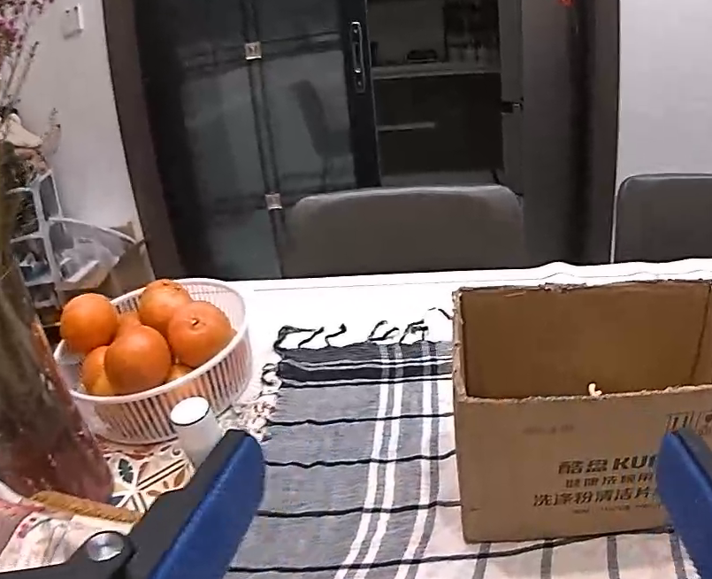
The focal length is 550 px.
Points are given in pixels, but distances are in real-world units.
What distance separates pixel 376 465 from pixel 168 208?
1605 millimetres

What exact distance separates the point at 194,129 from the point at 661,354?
164.7 cm

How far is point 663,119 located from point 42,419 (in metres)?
1.620

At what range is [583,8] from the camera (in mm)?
1363

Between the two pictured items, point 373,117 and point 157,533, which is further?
point 373,117

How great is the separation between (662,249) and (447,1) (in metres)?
3.153

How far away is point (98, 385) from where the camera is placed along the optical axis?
0.537 metres

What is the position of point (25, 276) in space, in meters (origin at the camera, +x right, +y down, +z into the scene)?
(-1.177, -0.043, 1.662)

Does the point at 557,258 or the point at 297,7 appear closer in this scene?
the point at 297,7

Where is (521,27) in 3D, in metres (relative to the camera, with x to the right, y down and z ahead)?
(0.493, -0.836, 1.521)

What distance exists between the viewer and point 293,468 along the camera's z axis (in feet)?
1.602

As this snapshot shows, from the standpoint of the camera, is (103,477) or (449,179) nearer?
(103,477)

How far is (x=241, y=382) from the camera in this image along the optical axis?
596 mm

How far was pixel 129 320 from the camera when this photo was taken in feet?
2.074

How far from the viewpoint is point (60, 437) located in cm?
43.2

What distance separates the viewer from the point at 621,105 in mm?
1361

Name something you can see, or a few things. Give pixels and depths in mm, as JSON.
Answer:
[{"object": "small white bottle", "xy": [197, 426], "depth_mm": 464}, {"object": "open cardboard box", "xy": [622, 474], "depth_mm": 323}]

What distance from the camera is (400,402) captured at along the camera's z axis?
1.808 feet
